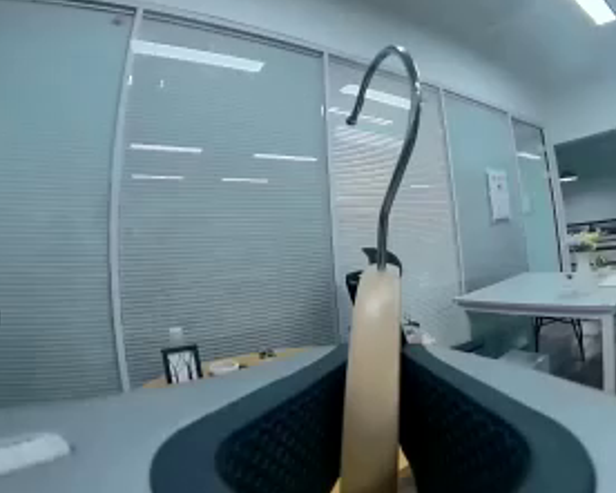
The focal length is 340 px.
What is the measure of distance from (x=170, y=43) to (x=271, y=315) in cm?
143.9

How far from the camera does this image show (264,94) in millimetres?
1715

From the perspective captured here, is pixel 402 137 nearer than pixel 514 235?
Yes

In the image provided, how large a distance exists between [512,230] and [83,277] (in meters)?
3.005

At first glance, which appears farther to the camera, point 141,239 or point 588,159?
point 588,159

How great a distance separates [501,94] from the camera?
8.862ft

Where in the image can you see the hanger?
(371, 482)

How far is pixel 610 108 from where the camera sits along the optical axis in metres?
2.358

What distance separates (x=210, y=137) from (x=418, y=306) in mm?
1570

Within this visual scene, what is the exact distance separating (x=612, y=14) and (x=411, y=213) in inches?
91.56

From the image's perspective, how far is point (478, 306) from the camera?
5.950 ft

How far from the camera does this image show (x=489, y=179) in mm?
2514

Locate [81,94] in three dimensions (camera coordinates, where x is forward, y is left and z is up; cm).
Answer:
(134.8, 105.1, 62.5)

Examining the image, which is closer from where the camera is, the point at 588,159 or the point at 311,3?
the point at 311,3

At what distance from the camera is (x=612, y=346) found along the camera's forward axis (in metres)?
1.180

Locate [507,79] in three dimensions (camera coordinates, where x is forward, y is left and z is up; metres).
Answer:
(2.783, -2.022, 1.709)

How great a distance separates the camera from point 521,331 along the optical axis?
2619 mm

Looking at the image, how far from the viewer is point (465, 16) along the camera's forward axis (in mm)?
2510
